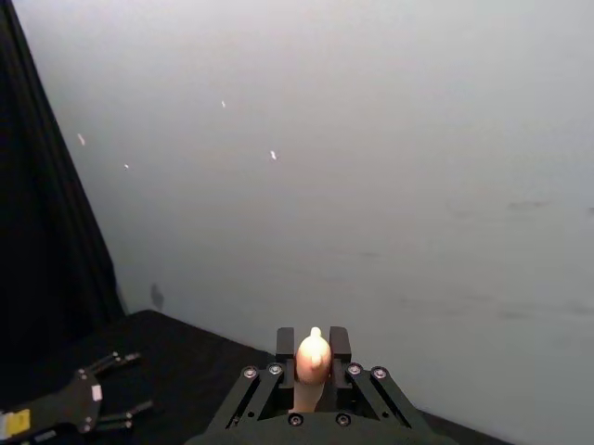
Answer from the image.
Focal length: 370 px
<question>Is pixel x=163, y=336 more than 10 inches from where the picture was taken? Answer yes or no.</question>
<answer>yes</answer>
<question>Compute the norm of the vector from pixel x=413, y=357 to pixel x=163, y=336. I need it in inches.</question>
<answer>21.9 inches</answer>
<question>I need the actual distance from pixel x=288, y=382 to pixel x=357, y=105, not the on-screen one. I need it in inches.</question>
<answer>13.7 inches</answer>
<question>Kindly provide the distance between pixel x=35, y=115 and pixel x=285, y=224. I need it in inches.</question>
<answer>30.6 inches</answer>
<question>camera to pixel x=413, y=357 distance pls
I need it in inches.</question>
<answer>18.9 inches</answer>
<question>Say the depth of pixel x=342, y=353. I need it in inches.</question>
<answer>5.7 inches</answer>
